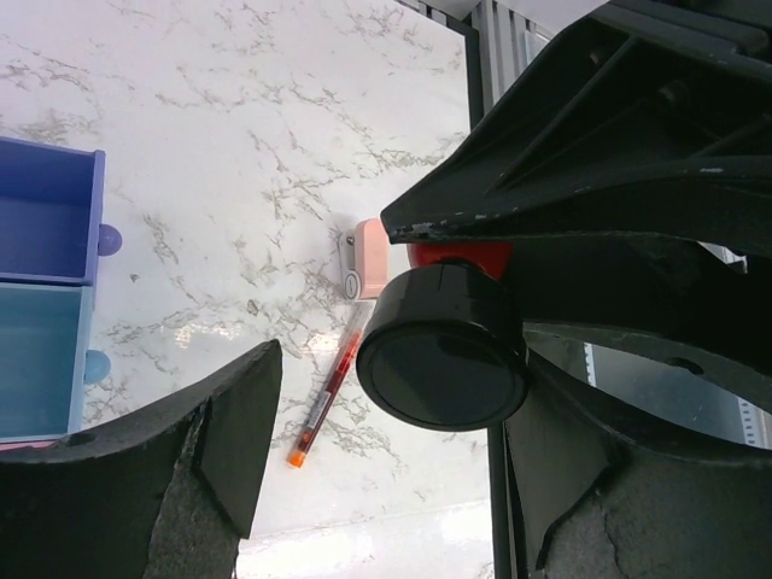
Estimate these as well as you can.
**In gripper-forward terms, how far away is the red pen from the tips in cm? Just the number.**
7.9

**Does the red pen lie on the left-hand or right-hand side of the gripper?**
left

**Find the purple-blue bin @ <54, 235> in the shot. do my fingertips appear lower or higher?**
lower

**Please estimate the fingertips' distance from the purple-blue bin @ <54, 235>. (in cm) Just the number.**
26.6

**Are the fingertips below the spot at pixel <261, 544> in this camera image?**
no

